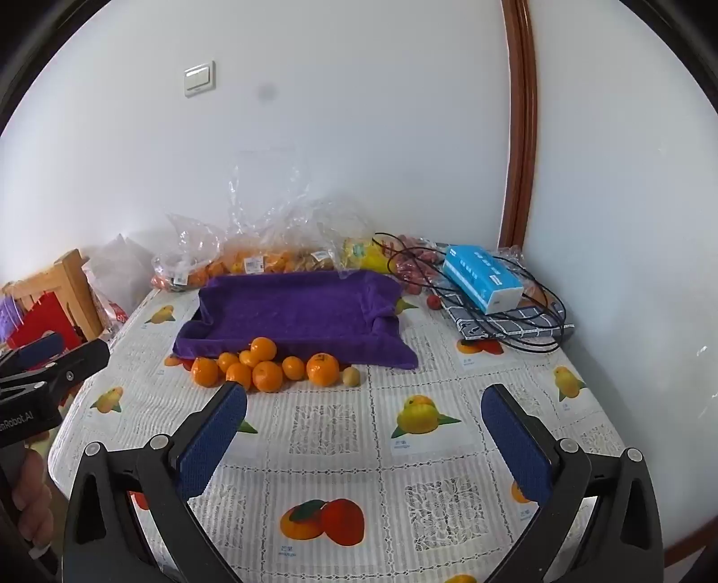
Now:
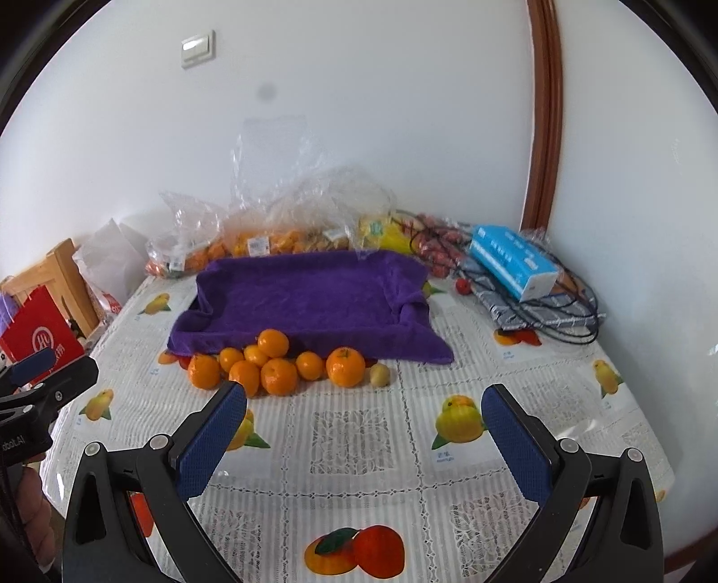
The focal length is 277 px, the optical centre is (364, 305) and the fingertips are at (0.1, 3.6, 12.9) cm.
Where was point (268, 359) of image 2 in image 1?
[258, 362]
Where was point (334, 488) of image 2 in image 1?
[307, 466]
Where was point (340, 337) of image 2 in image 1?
[319, 344]
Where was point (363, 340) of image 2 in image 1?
[338, 347]
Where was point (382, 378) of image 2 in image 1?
[353, 379]
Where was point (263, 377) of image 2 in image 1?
[254, 376]
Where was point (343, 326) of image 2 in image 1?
[323, 335]
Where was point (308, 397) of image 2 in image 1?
[291, 393]
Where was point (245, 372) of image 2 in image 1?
[239, 372]
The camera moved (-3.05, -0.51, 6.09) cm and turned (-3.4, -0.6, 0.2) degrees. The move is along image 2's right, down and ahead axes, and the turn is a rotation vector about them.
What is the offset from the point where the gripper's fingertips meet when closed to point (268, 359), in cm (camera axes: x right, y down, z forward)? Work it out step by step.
Match in image 1: (258, 362)
Lens distortion: too large to triangulate
Depth by eye ≈ 30.5 cm
Right of the camera ≈ -11.3 cm
Down from the camera ≈ 6.3 cm
Offset = (right, down, depth) − fingertips = (-11.3, 6.3, 30.5) − (0.1, 3.6, 12.9) = (-11.4, 2.7, 17.6) cm
Would the fingertips close on that exact spot? no
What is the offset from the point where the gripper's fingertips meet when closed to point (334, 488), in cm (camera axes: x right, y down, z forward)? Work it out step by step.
Match in image 1: (307, 466)
Lens distortion: too large to triangulate
Depth by eye ≈ 20.6 cm
Right of the camera ≈ -2.7 cm
Down from the camera ≈ 16.3 cm
Offset = (right, down, depth) − fingertips = (-2.7, 16.3, 20.6) − (0.1, 3.6, 12.9) = (-2.8, 12.7, 7.7) cm
Would the fingertips close on that exact spot? no
